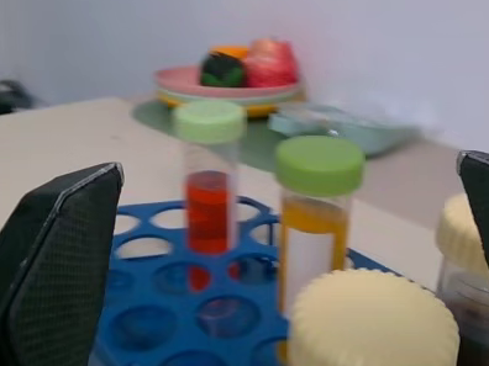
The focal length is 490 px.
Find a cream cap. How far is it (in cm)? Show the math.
Location: (374, 339)
Opposite edges: (290, 335), (456, 358)
Size in pixels = √((456 − 290)² + (358 − 335)²) = 168 px
Real size ≈ 3.4 cm
Distance = focal length × real size / size in pixels = 490 × 3.4 / 168 = 9.9 cm
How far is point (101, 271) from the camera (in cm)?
8.6
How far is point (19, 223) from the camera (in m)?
0.069
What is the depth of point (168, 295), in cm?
22.3
